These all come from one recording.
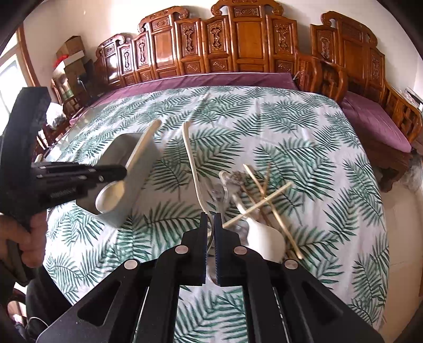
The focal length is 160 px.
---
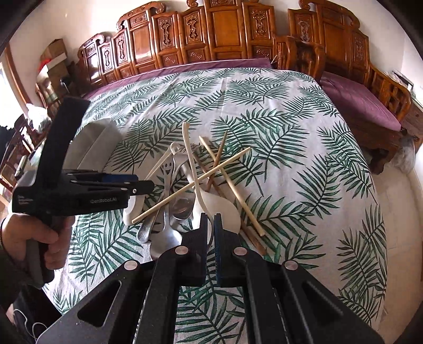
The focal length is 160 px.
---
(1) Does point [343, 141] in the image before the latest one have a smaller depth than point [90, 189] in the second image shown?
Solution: no
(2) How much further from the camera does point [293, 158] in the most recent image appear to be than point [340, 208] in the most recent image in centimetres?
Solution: 5.9
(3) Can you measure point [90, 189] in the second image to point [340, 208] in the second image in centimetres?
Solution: 28.6
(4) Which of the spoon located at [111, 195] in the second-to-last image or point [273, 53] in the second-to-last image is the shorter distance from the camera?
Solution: spoon located at [111, 195] in the second-to-last image
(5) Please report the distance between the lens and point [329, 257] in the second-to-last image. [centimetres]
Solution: 17.2
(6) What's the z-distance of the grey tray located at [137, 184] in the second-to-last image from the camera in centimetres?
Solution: 29.0
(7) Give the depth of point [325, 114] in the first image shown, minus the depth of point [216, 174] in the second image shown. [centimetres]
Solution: 15.0
